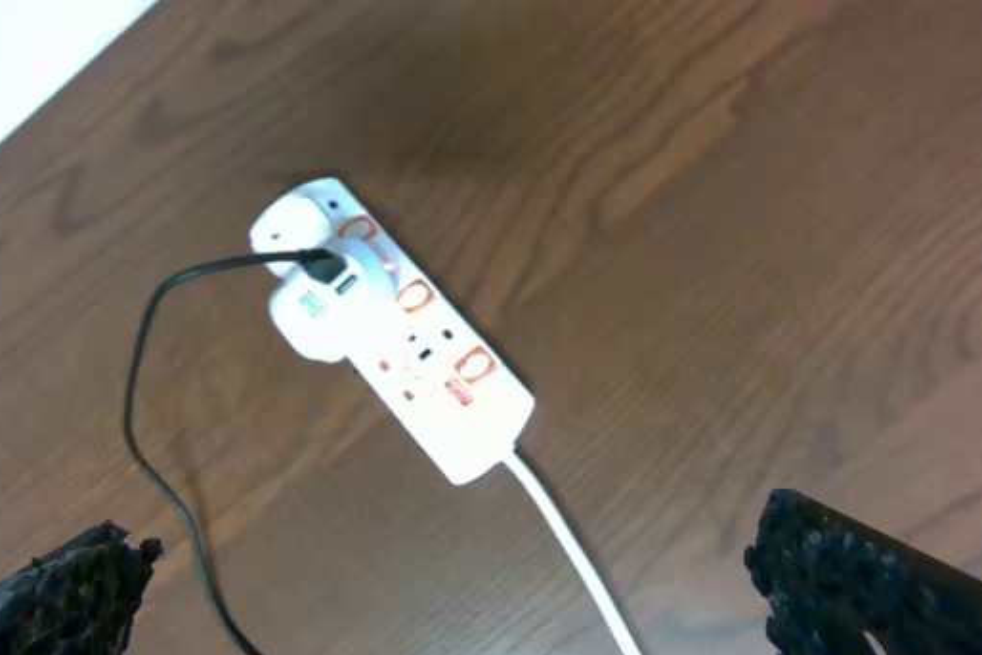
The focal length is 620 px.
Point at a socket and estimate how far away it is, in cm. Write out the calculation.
Position in the image: (432, 369)
Opposite edges: (351, 362), (439, 288)
Size in the image = sqrt((439 - 351)**2 + (362 - 288)**2) = 115 px
Real size ~ 6.8 cm
Distance from the camera = focal length * real size / size in the image = 620 * 6.8 / 115 = 36.7 cm
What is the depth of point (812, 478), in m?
0.333
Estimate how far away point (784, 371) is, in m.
0.344
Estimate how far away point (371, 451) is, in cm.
38.1
